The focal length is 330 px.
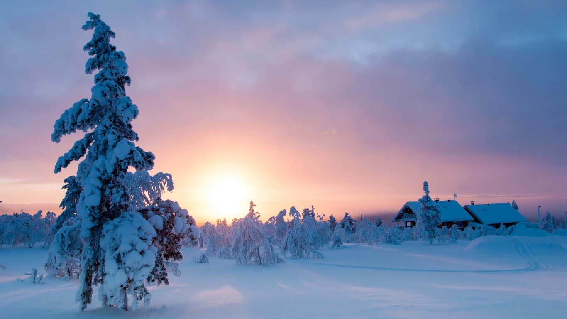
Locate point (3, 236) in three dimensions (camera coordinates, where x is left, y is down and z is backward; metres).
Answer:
(43.58, 11.94, -50.88)

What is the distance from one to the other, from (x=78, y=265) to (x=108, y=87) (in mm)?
15611

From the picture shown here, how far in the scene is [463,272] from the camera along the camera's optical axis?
22.0 metres

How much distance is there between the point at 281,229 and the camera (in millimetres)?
37781

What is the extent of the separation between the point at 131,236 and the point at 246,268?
58.3ft

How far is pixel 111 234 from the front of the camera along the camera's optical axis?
33.9 feet

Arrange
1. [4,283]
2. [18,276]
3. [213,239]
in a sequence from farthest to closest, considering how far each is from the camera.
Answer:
[213,239] → [18,276] → [4,283]

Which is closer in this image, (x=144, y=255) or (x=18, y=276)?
(x=144, y=255)

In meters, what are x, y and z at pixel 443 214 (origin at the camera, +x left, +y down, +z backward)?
(-32.58, 11.23, -66.62)

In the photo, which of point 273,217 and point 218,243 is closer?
point 273,217

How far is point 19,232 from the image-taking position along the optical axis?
52.7m

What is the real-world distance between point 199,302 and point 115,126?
7197 mm

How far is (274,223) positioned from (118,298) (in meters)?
28.6

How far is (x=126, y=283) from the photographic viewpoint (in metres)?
9.80

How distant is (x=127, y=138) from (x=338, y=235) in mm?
38652

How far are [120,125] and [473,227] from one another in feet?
248

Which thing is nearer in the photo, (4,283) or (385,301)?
(385,301)

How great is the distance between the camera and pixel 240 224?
2895 cm

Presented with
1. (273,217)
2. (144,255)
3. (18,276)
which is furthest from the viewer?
(273,217)

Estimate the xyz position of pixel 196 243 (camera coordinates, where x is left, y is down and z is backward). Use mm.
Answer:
(3205, 3097, -12086)

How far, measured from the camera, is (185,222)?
38.6 ft

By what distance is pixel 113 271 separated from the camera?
31.8 feet

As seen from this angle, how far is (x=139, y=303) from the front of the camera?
12.3 meters
